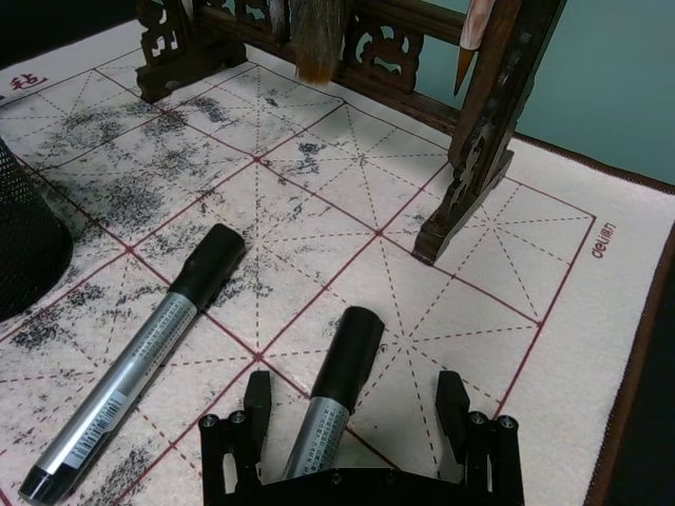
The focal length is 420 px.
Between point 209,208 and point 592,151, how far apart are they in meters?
0.27

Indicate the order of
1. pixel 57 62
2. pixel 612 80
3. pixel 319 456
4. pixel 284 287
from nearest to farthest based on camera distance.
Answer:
1. pixel 319 456
2. pixel 284 287
3. pixel 612 80
4. pixel 57 62

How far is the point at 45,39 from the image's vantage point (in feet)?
1.26

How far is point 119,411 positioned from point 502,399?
16.3 centimetres

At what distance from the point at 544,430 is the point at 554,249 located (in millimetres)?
109

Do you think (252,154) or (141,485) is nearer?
(141,485)

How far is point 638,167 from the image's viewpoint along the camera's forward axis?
292 mm

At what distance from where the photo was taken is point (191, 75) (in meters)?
0.34

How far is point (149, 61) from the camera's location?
312 mm

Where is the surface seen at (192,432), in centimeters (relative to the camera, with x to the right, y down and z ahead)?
(-5.9, 7.5, 17.2)

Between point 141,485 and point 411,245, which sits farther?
point 411,245

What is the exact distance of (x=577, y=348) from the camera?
20.1cm

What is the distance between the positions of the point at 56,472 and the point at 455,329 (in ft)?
0.57

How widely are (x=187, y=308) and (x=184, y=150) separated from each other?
0.14 m

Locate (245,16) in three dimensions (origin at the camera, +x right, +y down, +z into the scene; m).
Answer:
(-0.060, -0.160, 0.277)

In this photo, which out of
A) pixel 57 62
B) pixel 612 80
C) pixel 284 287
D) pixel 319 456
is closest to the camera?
pixel 319 456

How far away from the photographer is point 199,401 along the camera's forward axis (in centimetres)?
18.0

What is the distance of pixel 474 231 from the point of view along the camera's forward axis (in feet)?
0.81

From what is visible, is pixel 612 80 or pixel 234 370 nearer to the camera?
pixel 234 370

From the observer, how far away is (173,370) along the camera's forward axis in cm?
18.8

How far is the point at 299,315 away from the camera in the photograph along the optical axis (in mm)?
208

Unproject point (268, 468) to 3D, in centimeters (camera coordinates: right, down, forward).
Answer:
(-2.7, 8.6, 16.5)

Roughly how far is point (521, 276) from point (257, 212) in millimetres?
156
